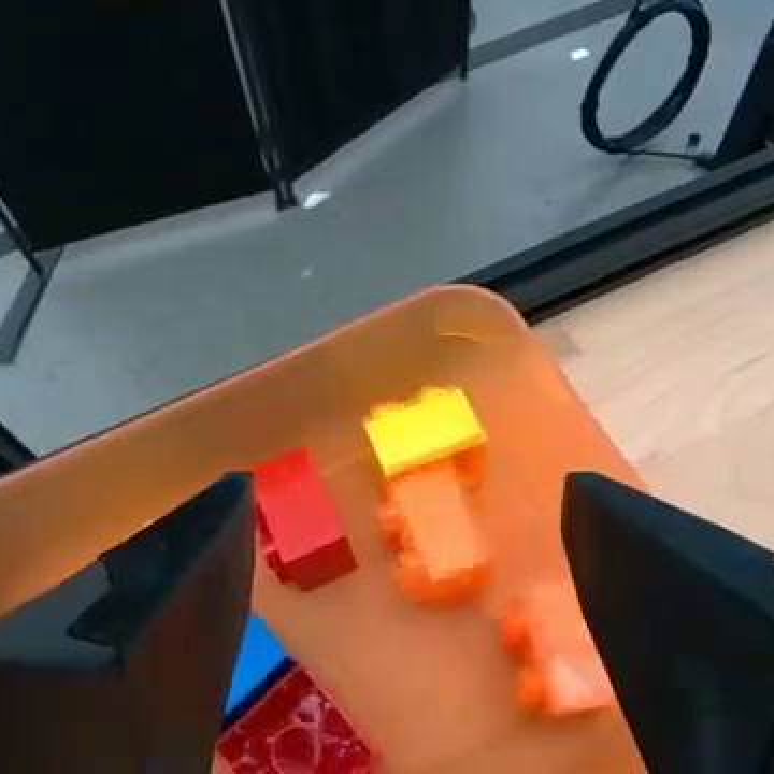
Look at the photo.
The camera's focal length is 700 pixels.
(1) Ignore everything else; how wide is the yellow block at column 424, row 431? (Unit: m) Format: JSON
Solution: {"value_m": 0.019}
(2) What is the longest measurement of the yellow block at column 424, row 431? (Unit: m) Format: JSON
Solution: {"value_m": 0.031}
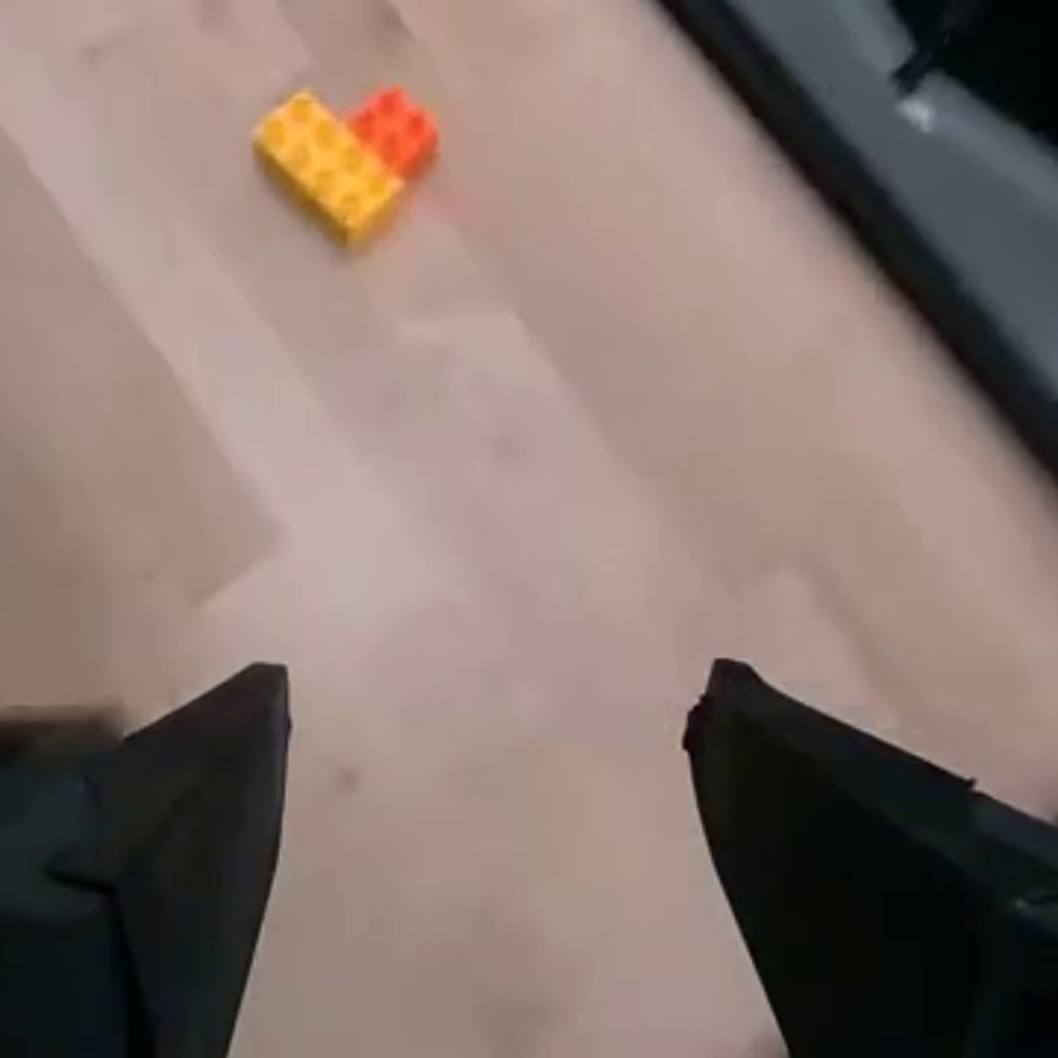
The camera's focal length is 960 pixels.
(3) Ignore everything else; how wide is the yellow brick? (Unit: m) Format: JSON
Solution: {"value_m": 0.034}
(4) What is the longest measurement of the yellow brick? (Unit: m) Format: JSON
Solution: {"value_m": 0.068}
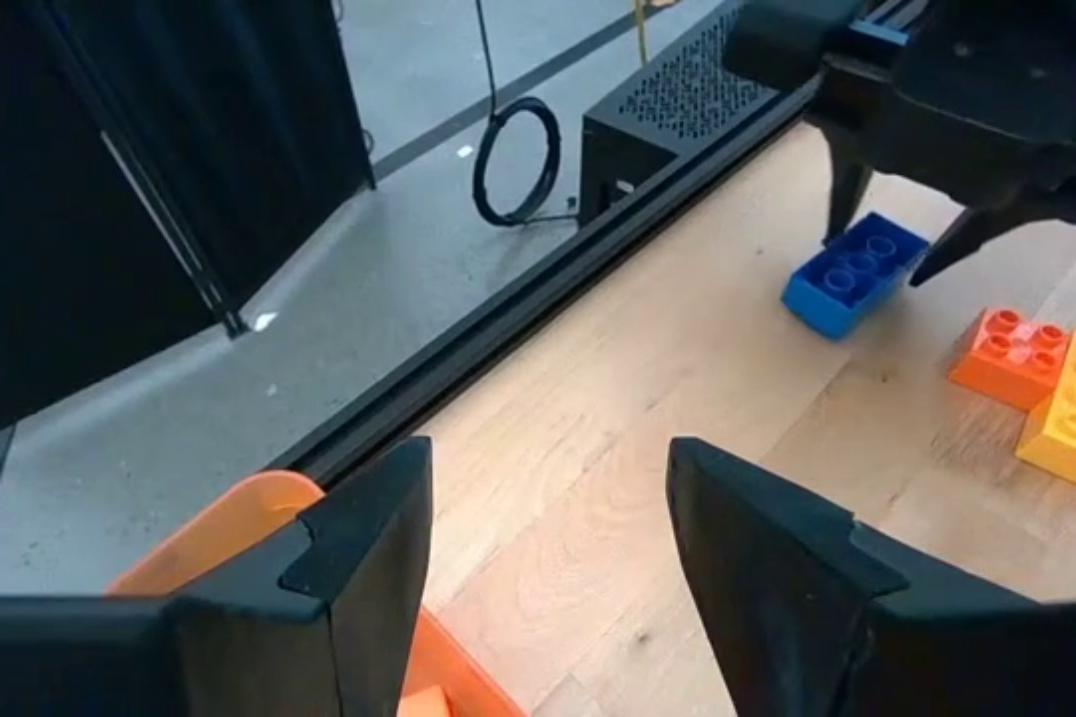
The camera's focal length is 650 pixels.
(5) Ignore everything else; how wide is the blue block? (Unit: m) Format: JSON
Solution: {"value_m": 0.034}
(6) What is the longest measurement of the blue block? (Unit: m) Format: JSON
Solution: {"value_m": 0.066}
